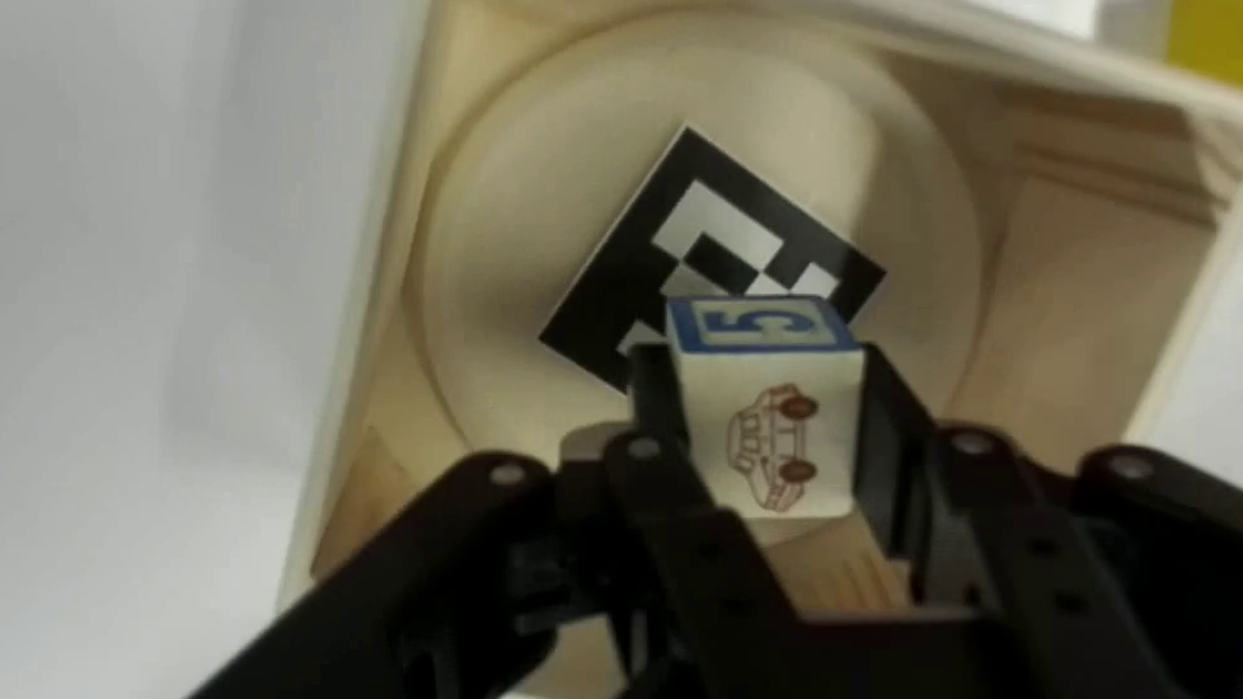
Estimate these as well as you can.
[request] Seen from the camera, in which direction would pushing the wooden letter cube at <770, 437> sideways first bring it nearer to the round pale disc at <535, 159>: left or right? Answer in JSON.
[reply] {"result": "left"}
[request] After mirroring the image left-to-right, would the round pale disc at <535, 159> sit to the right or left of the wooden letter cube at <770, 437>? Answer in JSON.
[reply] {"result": "right"}
